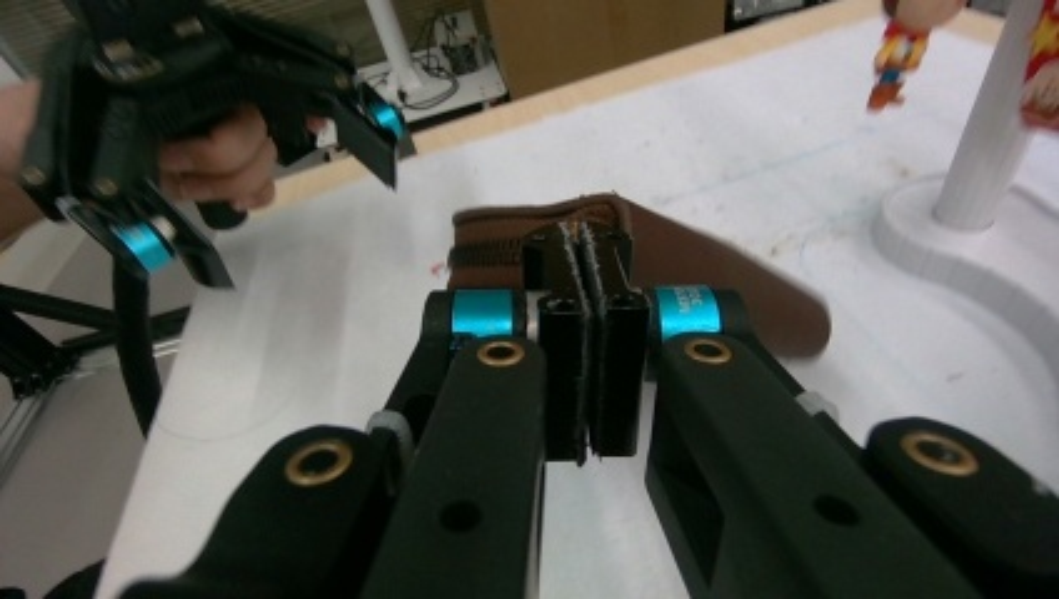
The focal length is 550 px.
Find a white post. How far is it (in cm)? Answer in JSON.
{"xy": [990, 150], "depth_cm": 19.2}
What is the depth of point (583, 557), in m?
0.17
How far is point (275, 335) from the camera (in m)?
0.27
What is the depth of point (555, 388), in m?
0.08
